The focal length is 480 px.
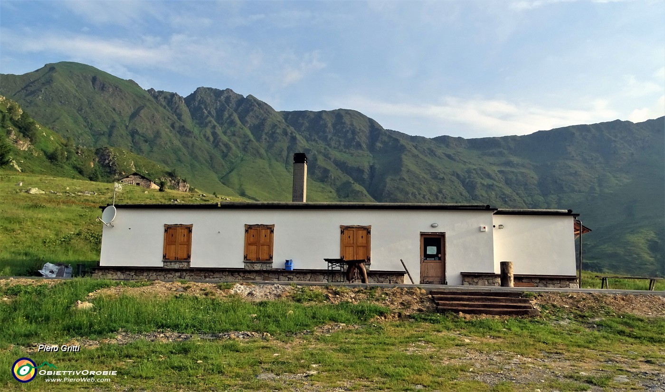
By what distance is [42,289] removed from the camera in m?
13.0

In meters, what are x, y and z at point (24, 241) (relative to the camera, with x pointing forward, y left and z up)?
(24.56, 15.81, -2.34)

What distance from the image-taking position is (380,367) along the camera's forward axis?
25.6 ft

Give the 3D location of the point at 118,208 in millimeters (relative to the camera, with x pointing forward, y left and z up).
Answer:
(18969, 8480, -508)

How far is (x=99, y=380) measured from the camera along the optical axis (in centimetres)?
729

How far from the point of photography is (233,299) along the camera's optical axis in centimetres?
1256

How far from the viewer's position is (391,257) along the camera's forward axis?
18.0 meters

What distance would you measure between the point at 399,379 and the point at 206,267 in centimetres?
1261

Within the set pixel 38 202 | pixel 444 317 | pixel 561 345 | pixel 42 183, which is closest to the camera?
pixel 561 345

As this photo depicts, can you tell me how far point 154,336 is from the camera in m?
10.0

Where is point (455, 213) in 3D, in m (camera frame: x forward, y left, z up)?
(18.12, -4.65, -0.65)

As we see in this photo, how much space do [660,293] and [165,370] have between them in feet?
45.1

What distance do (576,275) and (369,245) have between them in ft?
26.6

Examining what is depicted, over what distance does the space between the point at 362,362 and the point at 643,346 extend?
256 inches

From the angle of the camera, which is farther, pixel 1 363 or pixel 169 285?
pixel 169 285

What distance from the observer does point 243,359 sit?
827 cm

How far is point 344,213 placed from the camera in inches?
725

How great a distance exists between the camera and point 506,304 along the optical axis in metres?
12.7

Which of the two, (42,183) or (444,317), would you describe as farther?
(42,183)

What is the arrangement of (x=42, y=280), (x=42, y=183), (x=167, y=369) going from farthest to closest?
(x=42, y=183)
(x=42, y=280)
(x=167, y=369)

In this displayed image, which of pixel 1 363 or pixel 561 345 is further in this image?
pixel 561 345

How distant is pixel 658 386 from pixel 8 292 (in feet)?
48.4

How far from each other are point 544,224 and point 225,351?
1456cm
